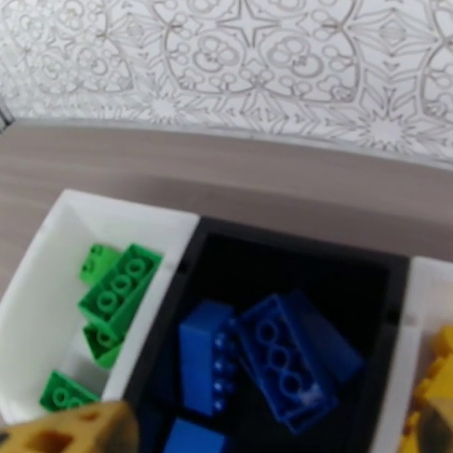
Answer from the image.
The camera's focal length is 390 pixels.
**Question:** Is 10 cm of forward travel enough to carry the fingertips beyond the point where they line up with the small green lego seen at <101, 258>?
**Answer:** No.

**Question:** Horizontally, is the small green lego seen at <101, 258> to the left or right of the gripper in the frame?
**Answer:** Left.

